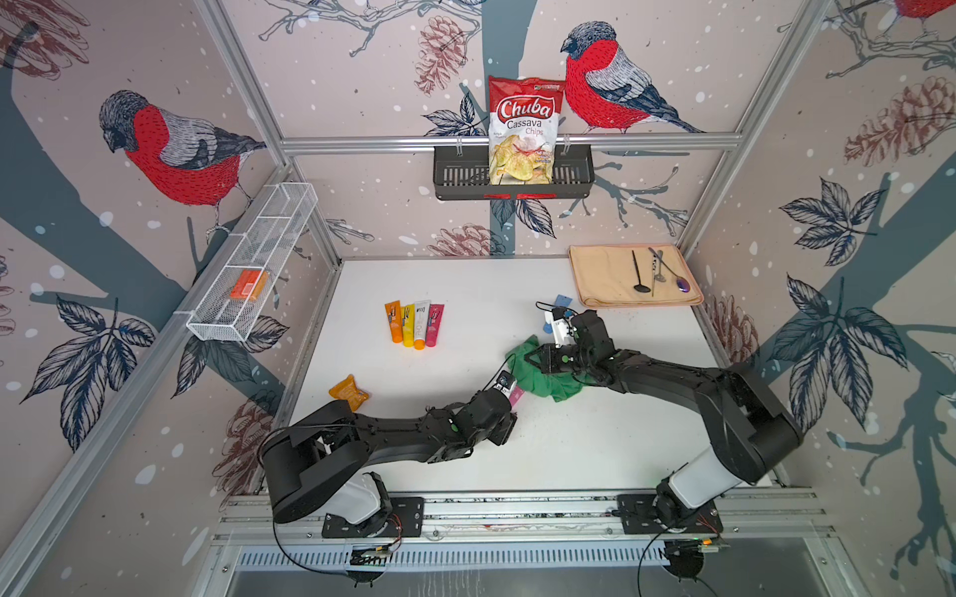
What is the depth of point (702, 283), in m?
1.167
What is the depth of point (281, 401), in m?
0.968
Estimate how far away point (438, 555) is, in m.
0.711
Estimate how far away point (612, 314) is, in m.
1.081
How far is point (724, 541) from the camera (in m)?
0.710
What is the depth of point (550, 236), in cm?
124.4
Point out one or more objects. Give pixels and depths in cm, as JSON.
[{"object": "white wire shelf basket", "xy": [280, 212], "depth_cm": 91.2}, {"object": "orange toothpaste tube", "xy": [394, 309], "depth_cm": 108.7}, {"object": "black ladle", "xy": [639, 287], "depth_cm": 115.1}, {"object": "beige cloth mat", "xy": [608, 275], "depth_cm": 117.8}, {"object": "purple spoon", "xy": [683, 285], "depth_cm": 113.9}]
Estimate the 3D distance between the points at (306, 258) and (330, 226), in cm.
13.7
